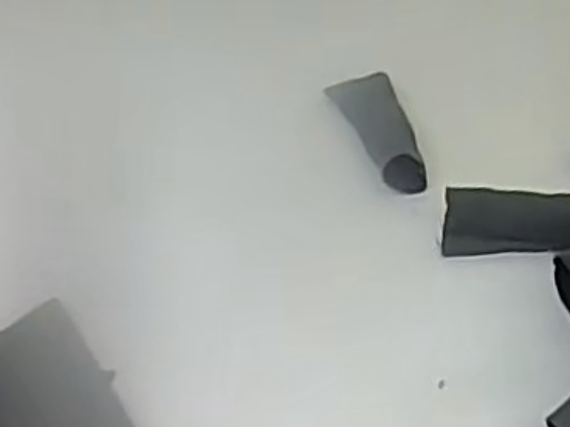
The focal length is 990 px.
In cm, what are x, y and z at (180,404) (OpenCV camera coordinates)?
(-5.0, 9.4, 49.8)

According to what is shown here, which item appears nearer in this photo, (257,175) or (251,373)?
(251,373)

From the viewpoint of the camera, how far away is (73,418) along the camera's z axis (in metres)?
0.49

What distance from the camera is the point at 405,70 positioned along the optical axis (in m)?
0.66

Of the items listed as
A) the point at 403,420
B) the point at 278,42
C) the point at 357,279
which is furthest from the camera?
the point at 278,42

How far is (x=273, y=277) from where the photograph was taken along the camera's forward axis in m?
0.56

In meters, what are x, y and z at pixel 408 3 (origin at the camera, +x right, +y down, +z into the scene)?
(0.091, -0.156, 0.729)

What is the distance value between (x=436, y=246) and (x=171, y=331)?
15.3 cm

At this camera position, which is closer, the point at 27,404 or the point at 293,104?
the point at 27,404

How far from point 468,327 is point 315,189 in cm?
13.5

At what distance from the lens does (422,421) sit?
0.48 meters

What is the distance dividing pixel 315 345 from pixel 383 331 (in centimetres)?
3.7

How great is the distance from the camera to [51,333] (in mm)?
534

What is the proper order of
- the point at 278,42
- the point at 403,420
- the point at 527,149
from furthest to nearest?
the point at 278,42
the point at 527,149
the point at 403,420

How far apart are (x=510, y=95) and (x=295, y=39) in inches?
6.54

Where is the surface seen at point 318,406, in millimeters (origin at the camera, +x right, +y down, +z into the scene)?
(17, 95, 496)

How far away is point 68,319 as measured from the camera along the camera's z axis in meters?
0.54

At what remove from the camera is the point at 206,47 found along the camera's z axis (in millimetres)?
730

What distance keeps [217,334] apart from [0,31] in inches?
14.51

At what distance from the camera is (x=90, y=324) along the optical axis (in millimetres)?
537

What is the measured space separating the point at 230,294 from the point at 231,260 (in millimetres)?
25

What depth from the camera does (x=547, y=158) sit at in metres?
0.59

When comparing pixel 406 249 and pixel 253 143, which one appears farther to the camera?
pixel 253 143
